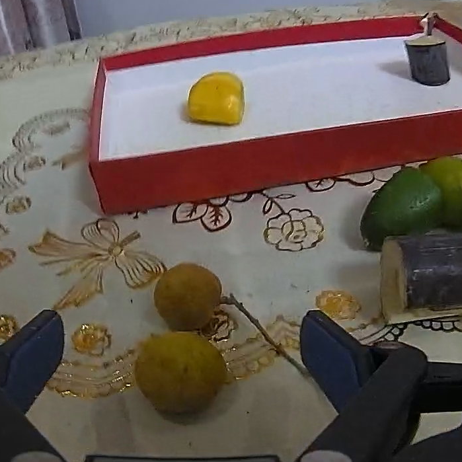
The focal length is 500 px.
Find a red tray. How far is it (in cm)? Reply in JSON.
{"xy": [147, 156], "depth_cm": 25.1}
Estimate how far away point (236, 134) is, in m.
0.33
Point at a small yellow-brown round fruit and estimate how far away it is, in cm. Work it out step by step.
Location: (180, 371)
Endpoints: (135, 373), (226, 373)
Span in pixels = 226 - 135 = 91 px
Actual span ≈ 3.1 cm
Depth = focal length × actual span / span in pixels = 500 × 3.1 / 91 = 17.0 cm
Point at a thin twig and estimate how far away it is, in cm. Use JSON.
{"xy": [228, 299], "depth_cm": 20.2}
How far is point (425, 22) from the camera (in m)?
0.41
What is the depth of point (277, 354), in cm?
18.3
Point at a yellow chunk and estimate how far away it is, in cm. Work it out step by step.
Location: (217, 96)
Endpoints: (188, 98), (243, 98)
Span in pixels = 243 - 188 = 55 px
Actual span ≈ 3.8 cm
Depth = focal length × actual span / span in pixels = 500 × 3.8 / 55 = 34.5 cm
